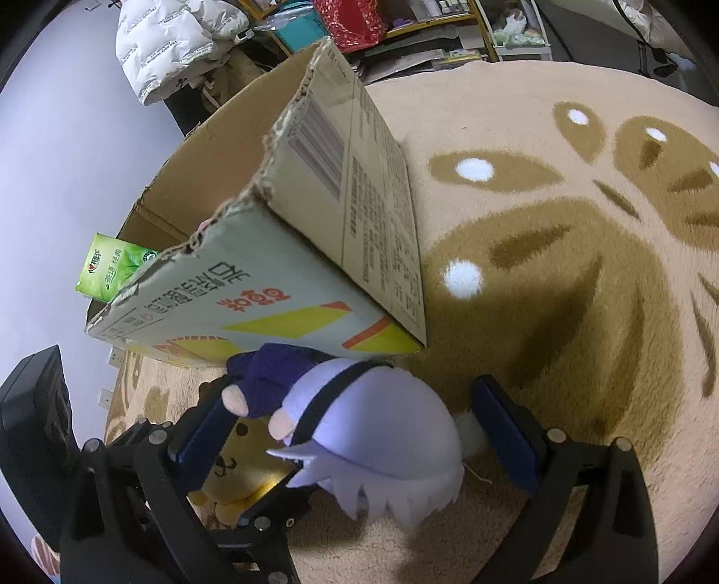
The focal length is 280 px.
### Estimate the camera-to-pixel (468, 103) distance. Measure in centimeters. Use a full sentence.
Pixel (468, 103) sits 20.2 centimetres from the camera.

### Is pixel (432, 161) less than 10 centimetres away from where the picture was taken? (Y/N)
N

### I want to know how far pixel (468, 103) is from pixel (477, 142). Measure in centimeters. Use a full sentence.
A string stretched from pixel (468, 103) to pixel (477, 142) would measure 7.8 centimetres.

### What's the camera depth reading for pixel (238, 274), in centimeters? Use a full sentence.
Pixel (238, 274) sits 6.0 centimetres from the camera.

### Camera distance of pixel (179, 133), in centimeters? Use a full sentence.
Relative to the camera, pixel (179, 133) sits at a depth of 89.1 centimetres.

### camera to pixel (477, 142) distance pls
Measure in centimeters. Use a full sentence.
From the lens, pixel (477, 142) is about 17.1 centimetres away.

